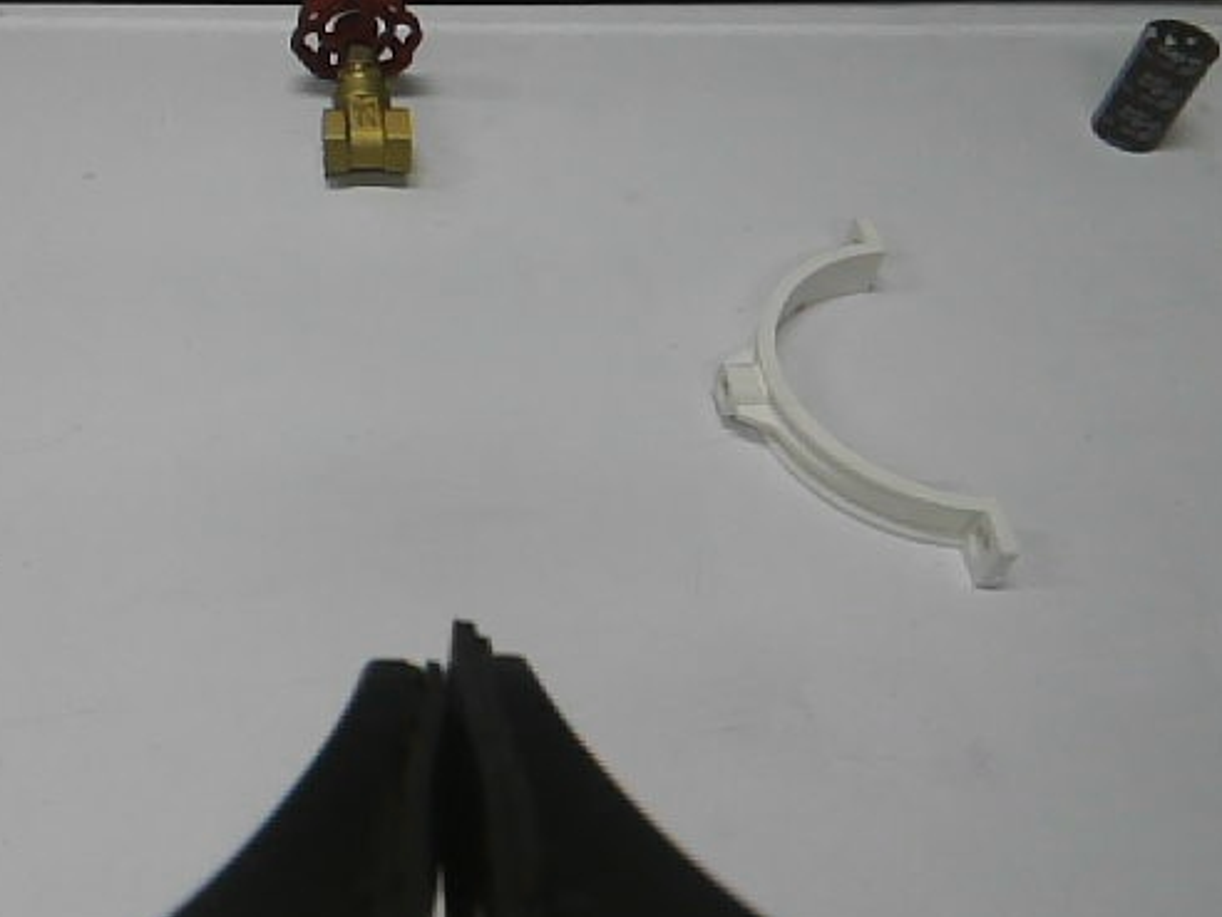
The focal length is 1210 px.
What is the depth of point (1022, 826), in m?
0.334
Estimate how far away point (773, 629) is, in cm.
36.8
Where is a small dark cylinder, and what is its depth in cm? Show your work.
Location: (1171, 55)
Edge pixels: (1123, 65), (1183, 105)
Apparent size = sqrt((1183 - 1123)**2 + (105 - 65)**2) = 72 px
Actual size ~ 2.9 cm
Distance from the camera = focal length * actual size / apparent size = 1210 * 2.9 / 72 = 48.7 cm
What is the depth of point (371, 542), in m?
0.378
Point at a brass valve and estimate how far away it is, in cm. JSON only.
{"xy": [358, 36], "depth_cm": 49.3}
